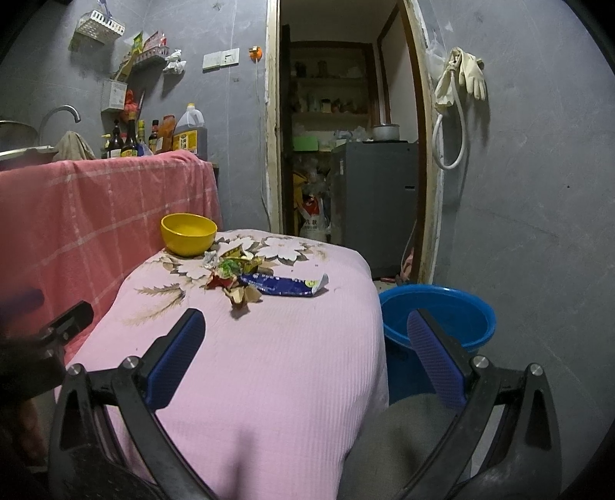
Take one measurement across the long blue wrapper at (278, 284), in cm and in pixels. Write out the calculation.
Actual span ≈ 13.3 cm
Edges: (243, 284), (325, 285)
Span in pixels = √((325 - 243)² + (285 - 284)²) = 82 px
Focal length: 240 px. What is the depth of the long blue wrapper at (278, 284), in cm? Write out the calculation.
Depth = focal length × actual span / span in pixels = 240 × 13.3 / 82 = 38.9 cm
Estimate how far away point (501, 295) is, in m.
0.606
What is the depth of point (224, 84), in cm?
79.9
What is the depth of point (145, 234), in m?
0.451
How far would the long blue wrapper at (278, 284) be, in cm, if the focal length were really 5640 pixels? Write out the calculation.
Depth = focal length × actual span / span in pixels = 5640 × 13.3 / 82 = 914.8 cm
